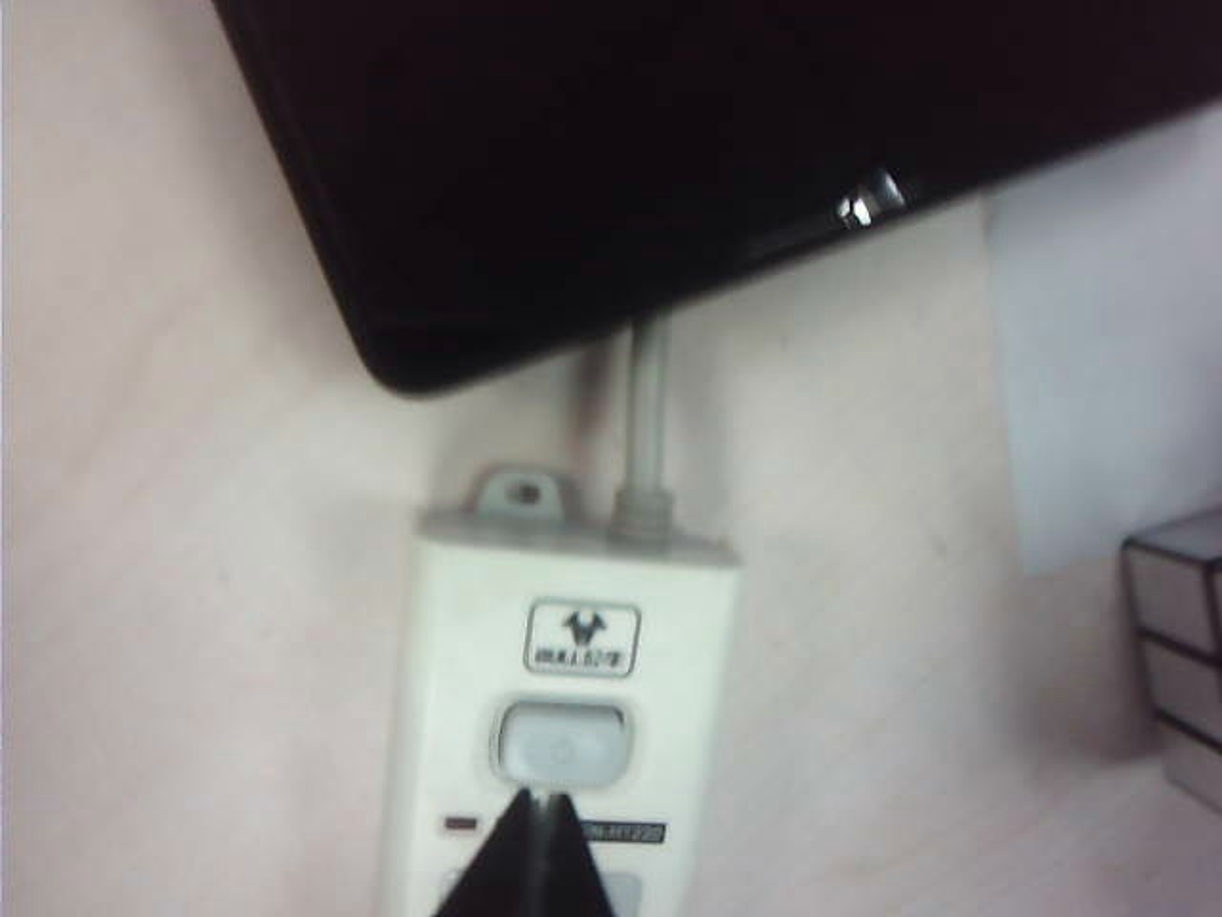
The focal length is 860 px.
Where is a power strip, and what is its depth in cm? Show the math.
Position in the image: (566, 644)
Edge pixels: (400, 686), (717, 724)
Apparent size = √((717 - 400)² + (724 - 686)²) = 319 px
Real size ≈ 5.4 cm
Distance from the camera = focal length × real size / apparent size = 860 × 5.4 / 319 = 14.6 cm
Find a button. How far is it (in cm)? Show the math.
Position in the image: (558, 746)
Edge pixels: (499, 743), (626, 748)
Apparent size = √((626 - 499)² + (748 - 743)²) = 127 px
Real size ≈ 2.2 cm
Distance from the camera = focal length × real size / apparent size = 860 × 2.2 / 127 = 14.9 cm
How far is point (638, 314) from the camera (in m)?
0.145
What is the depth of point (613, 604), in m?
0.142
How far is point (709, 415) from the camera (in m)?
0.173
